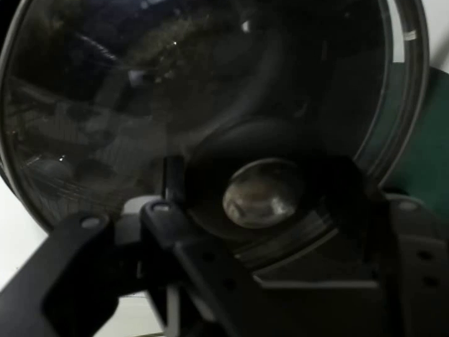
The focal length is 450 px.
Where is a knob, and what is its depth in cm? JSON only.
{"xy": [263, 193], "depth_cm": 16.4}
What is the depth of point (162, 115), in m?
0.20
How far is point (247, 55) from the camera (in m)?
0.19
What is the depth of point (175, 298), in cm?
10.3
